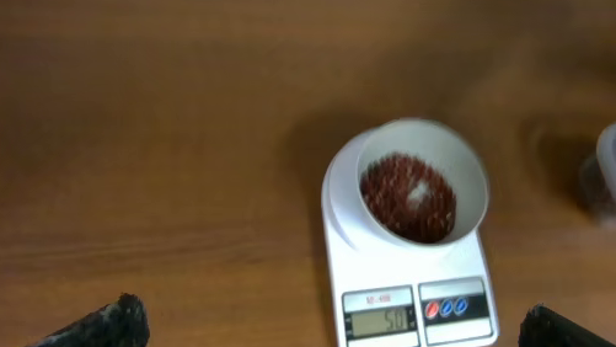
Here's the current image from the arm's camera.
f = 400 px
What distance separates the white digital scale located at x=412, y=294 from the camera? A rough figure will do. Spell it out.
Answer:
fifteen inches
